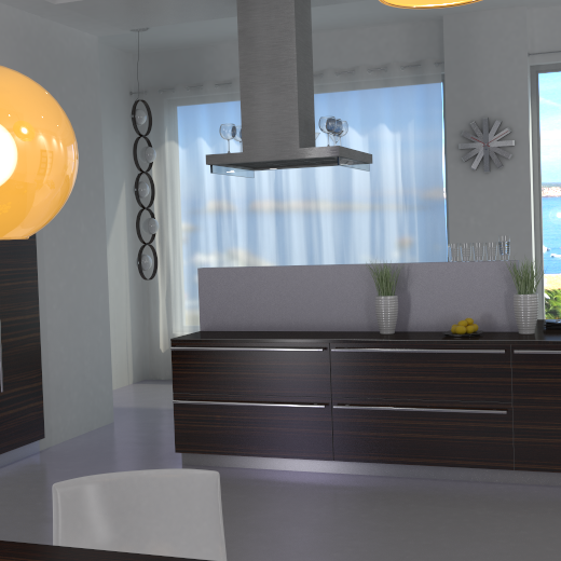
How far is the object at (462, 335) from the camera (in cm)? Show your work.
Opposite edges: (444, 335), (481, 335)
True size ≈ 23.1 cm
Size in the image = 481 - 444 = 37 px
Focal length ≈ 960 px
Distance = focal length · true size / size in the image = 960 · 23.1 / 37 = 599.4 cm
